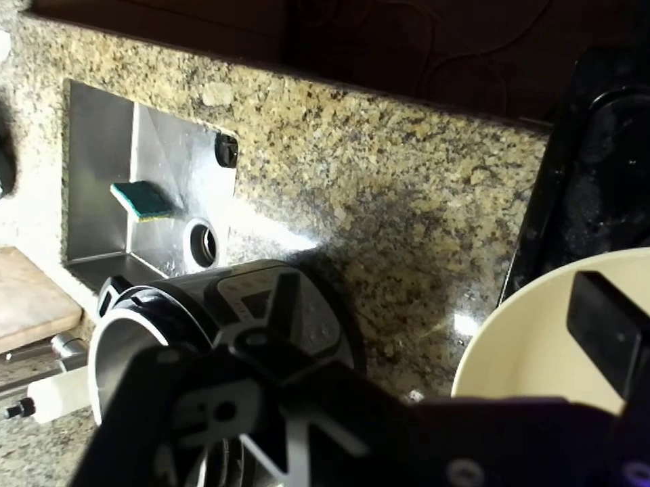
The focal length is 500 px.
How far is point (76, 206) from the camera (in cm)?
103.8
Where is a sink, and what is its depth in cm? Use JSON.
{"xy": [167, 155], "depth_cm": 102.1}
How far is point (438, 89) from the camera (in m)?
1.39
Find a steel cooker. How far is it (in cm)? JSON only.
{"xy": [235, 298], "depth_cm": 44.5}
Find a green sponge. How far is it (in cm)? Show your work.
Position in the image: (143, 199)
Endpoints: (119, 202), (170, 198)
Apparent size = sqrt((170 - 119)^2 + (202 - 198)^2) = 51 px
Real size ≈ 10.0 cm
Distance = focal length * real size / apparent size = 500 * 10.0 / 51 = 98.0 cm
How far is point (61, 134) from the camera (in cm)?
96.9
